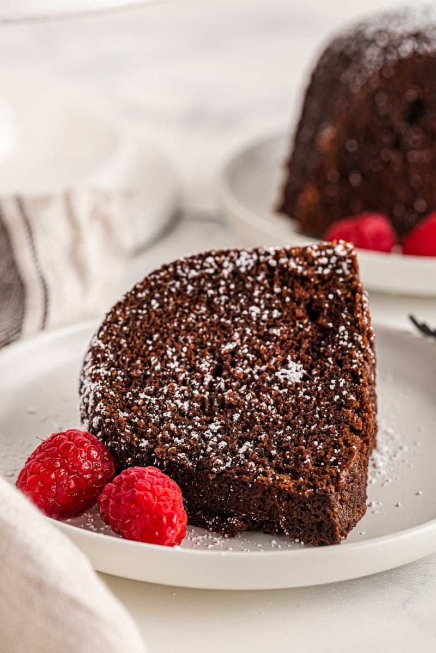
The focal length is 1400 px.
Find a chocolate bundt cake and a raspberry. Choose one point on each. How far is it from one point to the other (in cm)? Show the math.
Chocolate bundt cake: at (244, 388), depth ≈ 40.0 cm
Raspberry: at (66, 473), depth ≈ 37.6 cm
Offset across the image ≈ 5.3 cm
Depth offset = 40.0 − 37.6 = 2.4 cm
Total distance = √(offset across the image² + depth offset²) = √(5.3² + 2.4²) = 5.8 cm
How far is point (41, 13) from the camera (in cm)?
49.7
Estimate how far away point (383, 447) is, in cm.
41.7
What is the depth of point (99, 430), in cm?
39.5
